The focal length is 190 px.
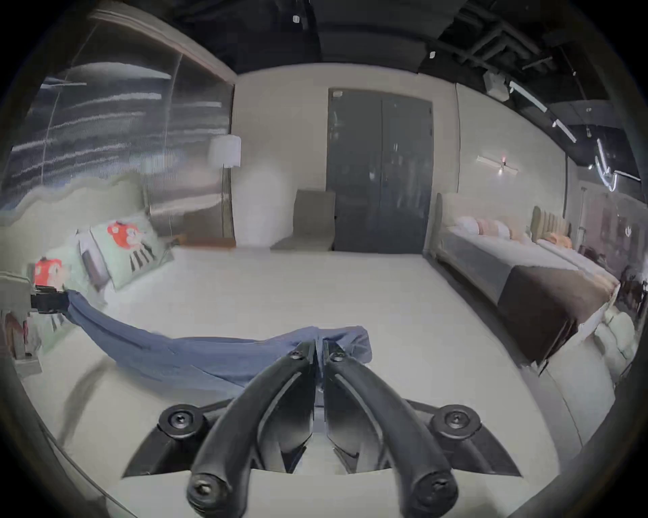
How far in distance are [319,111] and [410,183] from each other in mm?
1544

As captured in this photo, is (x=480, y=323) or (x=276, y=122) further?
(x=276, y=122)

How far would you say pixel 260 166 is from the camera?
90.28 inches

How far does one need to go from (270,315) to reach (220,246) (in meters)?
1.291

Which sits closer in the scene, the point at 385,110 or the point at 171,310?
the point at 171,310

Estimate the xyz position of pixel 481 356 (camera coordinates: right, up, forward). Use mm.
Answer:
(407, -251, 344)

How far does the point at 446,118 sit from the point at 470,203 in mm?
1268

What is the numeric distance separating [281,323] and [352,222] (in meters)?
2.200

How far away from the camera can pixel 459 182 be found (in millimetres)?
2159

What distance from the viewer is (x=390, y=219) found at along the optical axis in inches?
98.00

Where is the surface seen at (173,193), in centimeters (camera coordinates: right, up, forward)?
(-146.3, 64.9, 141.8)

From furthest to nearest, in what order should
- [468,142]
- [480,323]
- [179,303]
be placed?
[468,142], [179,303], [480,323]

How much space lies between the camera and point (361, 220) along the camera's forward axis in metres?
2.517

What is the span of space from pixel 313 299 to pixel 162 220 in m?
1.670

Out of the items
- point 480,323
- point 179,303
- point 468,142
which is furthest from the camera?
point 468,142

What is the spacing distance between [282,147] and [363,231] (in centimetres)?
158.1

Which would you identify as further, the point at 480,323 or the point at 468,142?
the point at 468,142

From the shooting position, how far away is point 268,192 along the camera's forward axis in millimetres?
2407

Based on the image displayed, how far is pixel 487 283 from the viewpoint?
1.293m

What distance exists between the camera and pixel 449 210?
213.0 cm

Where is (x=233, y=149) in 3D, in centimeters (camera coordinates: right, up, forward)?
(-93.1, 113.7, 162.7)

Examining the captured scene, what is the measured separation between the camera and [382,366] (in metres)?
0.369

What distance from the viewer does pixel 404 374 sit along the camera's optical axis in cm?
34.2
